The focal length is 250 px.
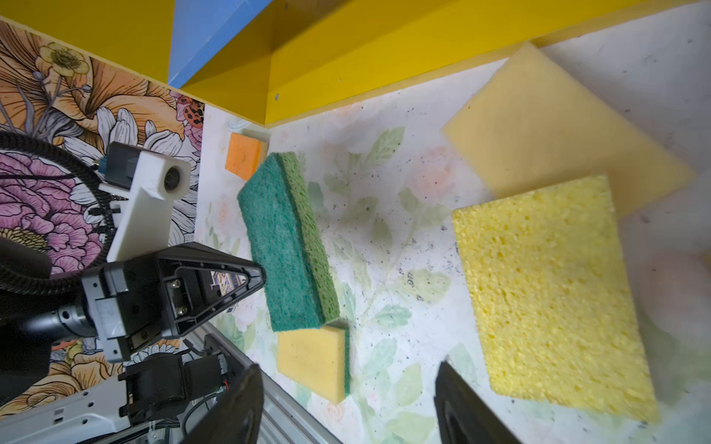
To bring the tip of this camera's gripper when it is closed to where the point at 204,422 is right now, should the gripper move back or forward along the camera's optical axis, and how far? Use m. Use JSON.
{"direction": "back", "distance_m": 0.030}

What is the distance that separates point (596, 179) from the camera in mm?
122

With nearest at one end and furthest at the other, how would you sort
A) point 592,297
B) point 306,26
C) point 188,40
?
point 592,297 → point 188,40 → point 306,26

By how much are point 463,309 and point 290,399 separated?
0.280 meters

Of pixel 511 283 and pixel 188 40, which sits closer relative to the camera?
pixel 511 283

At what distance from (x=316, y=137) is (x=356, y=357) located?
261mm

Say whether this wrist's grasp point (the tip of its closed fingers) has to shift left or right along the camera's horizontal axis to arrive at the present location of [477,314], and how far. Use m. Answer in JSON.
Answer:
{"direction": "right", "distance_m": 0.088}

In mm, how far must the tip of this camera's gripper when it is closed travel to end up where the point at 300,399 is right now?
291

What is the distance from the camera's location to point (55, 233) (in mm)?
522

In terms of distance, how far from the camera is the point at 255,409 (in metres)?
0.081

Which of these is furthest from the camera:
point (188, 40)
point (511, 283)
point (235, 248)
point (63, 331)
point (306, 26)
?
point (235, 248)

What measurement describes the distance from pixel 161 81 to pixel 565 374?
46.9cm

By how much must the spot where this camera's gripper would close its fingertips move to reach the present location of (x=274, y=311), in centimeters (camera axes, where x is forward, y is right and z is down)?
(10.4, -5.8, 0.7)

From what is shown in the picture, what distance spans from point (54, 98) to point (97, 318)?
0.627m

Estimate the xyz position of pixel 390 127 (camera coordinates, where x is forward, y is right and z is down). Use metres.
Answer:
(0.254, 0.042, -0.104)

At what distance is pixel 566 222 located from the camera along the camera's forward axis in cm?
13.1

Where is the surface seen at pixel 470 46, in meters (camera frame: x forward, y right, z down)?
(0.195, 0.096, -0.139)

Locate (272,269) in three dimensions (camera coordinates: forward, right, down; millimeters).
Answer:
(194, -60, 25)

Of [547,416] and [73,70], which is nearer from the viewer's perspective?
[547,416]

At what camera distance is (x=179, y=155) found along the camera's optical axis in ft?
2.190

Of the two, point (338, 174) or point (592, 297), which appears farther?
point (338, 174)

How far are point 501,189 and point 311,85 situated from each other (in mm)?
270

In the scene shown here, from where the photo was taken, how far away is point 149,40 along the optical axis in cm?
29.5

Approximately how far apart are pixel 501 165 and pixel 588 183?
52 mm

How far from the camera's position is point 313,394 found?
31.6cm

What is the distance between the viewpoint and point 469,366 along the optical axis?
0.641ft

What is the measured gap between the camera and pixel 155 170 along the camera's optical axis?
0.187 metres
